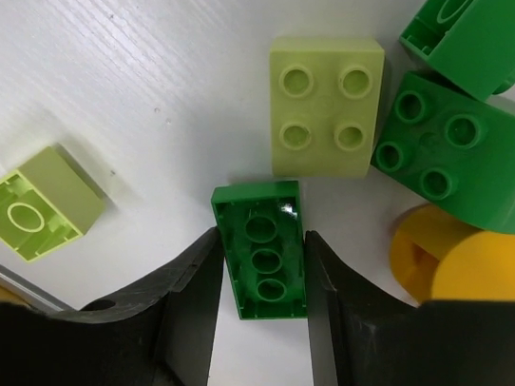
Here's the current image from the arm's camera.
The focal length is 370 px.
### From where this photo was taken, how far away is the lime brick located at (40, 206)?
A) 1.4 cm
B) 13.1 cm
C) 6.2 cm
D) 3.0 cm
B)

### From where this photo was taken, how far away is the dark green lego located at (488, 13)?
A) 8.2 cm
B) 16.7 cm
A)

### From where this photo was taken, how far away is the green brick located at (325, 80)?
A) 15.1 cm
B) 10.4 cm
B)

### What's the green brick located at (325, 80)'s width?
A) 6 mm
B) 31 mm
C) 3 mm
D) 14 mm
B)

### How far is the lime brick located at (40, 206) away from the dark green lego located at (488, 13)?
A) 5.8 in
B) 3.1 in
A)

